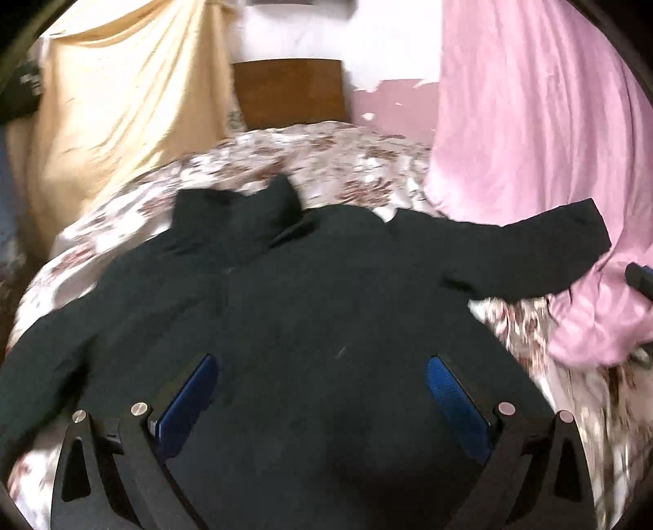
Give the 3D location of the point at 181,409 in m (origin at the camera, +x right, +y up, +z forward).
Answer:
(-0.050, -0.045, 0.071)

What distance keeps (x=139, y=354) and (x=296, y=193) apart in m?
0.328

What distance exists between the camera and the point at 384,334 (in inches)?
10.27

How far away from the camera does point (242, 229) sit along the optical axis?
363 millimetres

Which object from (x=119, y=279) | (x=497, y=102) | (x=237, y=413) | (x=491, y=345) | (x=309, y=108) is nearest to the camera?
(x=237, y=413)

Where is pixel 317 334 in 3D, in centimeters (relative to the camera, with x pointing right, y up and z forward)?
(-0.6, -5.5, 26.5)

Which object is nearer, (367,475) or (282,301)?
(367,475)

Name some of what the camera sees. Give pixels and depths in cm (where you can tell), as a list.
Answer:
- floral bedspread [335, 163]: 75.0 cm
- pink sheet [543, 143]
- beige sheet [123, 122]
- large black jacket [286, 310]: 29.0 cm
- brown wooden headboard [290, 92]: 119.0 cm

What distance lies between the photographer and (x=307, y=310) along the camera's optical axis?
0.290 metres

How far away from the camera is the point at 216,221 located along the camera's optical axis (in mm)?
357

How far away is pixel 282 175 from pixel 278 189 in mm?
31

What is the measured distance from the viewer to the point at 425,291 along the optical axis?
300mm

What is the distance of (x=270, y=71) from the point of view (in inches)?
42.06

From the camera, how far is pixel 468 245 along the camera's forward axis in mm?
350

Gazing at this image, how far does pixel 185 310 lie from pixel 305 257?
0.180 metres

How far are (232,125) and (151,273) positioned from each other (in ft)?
4.175

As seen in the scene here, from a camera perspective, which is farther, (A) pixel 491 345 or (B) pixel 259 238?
(B) pixel 259 238

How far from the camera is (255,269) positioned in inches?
13.54
